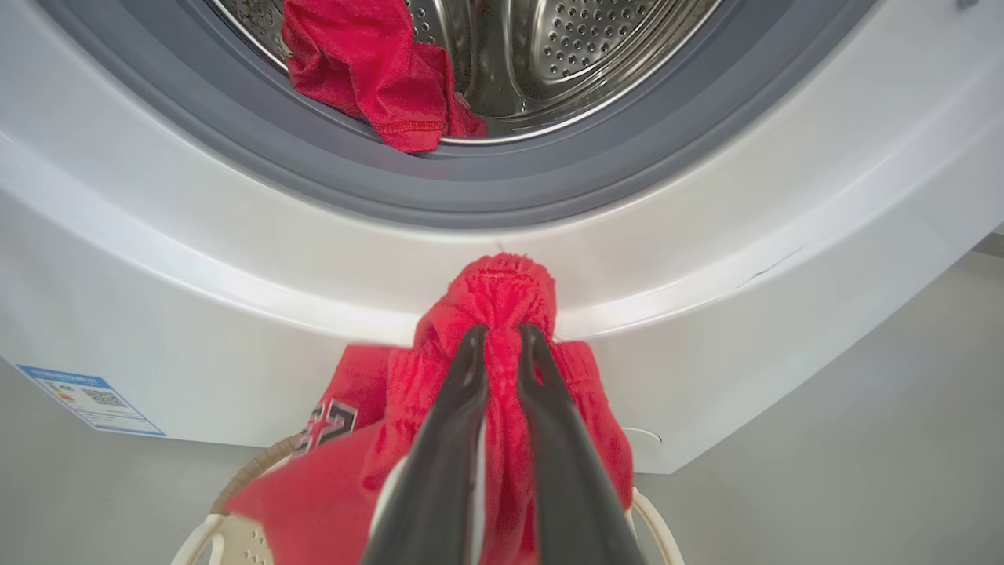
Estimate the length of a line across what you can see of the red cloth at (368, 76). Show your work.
Actual span ≈ 8.9 cm
Opposite edges: (290, 76), (452, 76)
Span in the image = 452 - 290 = 162 px
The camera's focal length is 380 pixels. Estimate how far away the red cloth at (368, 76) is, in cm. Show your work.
Distance = focal length × actual span / span in the image = 380 × 8.9 / 162 = 20.9 cm
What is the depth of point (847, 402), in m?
0.57
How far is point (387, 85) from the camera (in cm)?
20.4
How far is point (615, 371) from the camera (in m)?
0.27
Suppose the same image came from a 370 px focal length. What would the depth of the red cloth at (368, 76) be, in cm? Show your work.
Distance = focal length × actual span / span in the image = 370 × 8.9 / 162 = 20.3 cm
